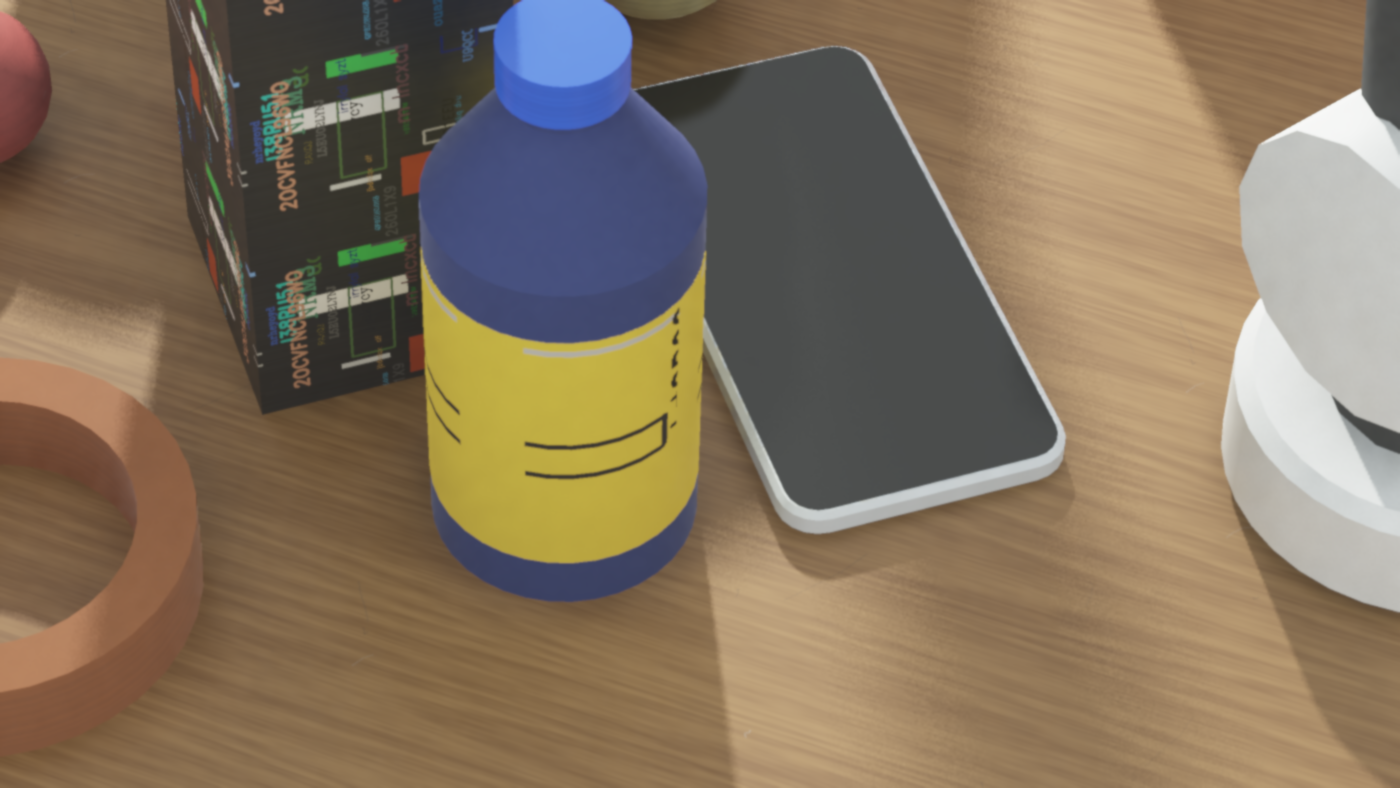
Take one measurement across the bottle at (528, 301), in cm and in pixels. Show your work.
Actual size: about 6.4 cm
Edge pixels: (423, 301), (703, 301)
Apparent size = 703 - 423 = 280 px
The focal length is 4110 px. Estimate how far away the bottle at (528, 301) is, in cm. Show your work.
Distance from the camera = focal length * actual size / apparent size = 4110 * 6.4 / 280 = 93.9 cm
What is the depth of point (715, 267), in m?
1.055
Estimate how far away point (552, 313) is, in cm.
91.5
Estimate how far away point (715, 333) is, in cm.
104.0
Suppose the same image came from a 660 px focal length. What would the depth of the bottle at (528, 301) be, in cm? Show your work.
Distance from the camera = focal length * actual size / apparent size = 660 * 6.4 / 280 = 15.1 cm
